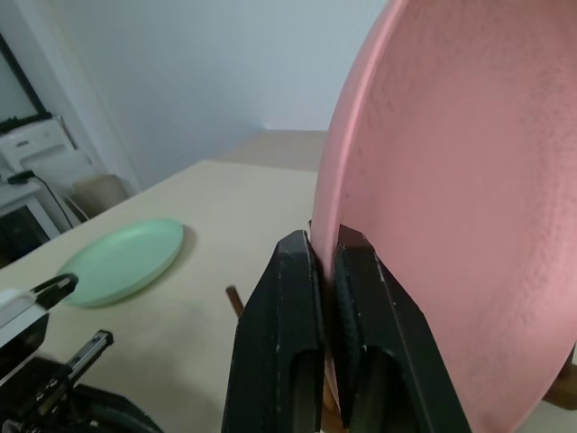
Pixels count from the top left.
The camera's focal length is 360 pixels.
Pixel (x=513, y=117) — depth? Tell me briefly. The depth of pixel (x=513, y=117) is 5.7 inches.
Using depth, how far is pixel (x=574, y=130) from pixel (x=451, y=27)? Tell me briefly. Taking depth into account, pixel (x=574, y=130) and pixel (x=451, y=27) are 4.2 inches apart.
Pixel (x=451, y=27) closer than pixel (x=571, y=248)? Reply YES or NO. YES
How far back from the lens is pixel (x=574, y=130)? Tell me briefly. In this image, the depth of pixel (x=574, y=130) is roughly 6.6 inches.
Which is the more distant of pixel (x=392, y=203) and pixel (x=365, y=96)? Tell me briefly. Of the pair pixel (x=392, y=203) and pixel (x=365, y=96), the one farther out is pixel (x=392, y=203).
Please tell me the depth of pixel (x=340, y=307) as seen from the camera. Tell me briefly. Pixel (x=340, y=307) has a depth from the camera of 2.7 inches.
